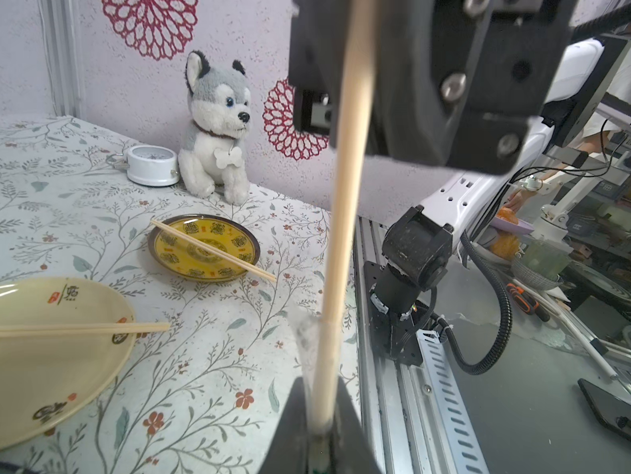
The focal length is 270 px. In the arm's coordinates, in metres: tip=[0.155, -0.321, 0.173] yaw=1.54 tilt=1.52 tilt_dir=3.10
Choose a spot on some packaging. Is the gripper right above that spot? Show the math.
Packaging: pixel (305, 349)
Where the gripper would land: below the image
Error right in the image ≈ -0.013 m
Error up in the image ≈ -0.004 m
Image right, in the arm's axes = (cos(yaw), sin(yaw)) = (cos(1.54), sin(1.54)) = (0.031, 1.000)
Image up, in the arm's axes = (-sin(yaw), cos(yaw)) = (-1.000, 0.031)
Move = error right * image right + error up * image up = -0.013 * (0.031, 1.000) + (-0.004) * (-1.000, 0.031) = (0.004, -0.013) m
Goal = tip + move = (0.155, -0.321) + (0.004, -0.013) = (0.159, -0.334) m
Length of the move = sqrt(0.004^2 + (-0.013)^2) = 0.014 m
Lined up (within 0.02 m)? 0.014 < 0.02, so yes
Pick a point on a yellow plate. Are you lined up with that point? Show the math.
Yellow plate: pixel (203, 256)
Where the gripper would land: below the image
Error right in the image ≈ -0.132 m
Error up in the image ≈ 0.275 m
Image right, in the arm's axes = (cos(yaw), sin(yaw)) = (cos(1.54), sin(1.54)) = (0.031, 1.000)
Image up, in the arm's axes = (-sin(yaw), cos(yaw)) = (-1.000, 0.031)
Move = error right * image right + error up * image up = -0.132 * (0.031, 1.000) + 0.275 * (-1.000, 0.031) = (-0.279, -0.123) m
Goal = tip + move = (0.155, -0.321) + (-0.279, -0.123) = (-0.124, -0.444) m
Length of the move = sqrt((-0.279)^2 + (-0.123)^2) = 0.305 m
Lined up (within 0.02 m)? 0.305 >= 0.02, so no
